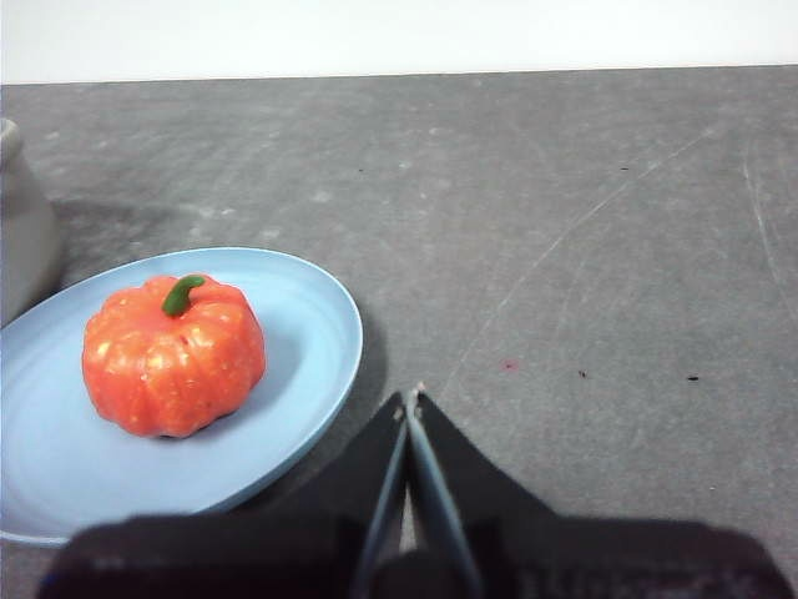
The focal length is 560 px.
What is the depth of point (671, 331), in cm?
30.9
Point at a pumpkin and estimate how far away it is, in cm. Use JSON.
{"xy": [172, 355], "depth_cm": 23.7}
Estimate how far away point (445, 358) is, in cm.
30.3
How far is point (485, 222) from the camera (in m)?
0.41
